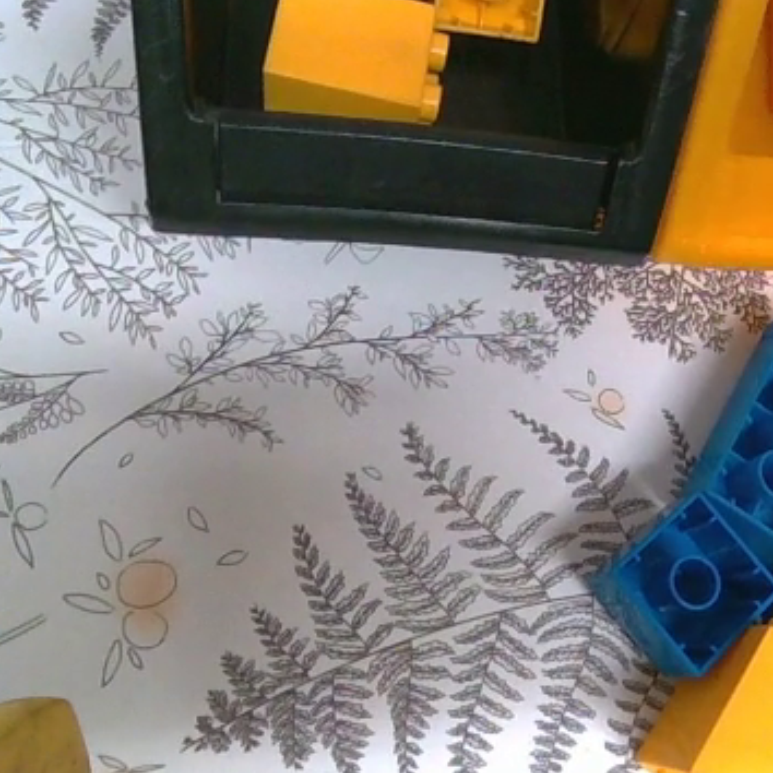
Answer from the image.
Given a 1.8 cm finger opening, is the blue lego near (x=688, y=584) too wide? Return a boolean.

true

left or right: which way must the blue lego near (x=688, y=584) shift to be centred horizontally in the frame?

left

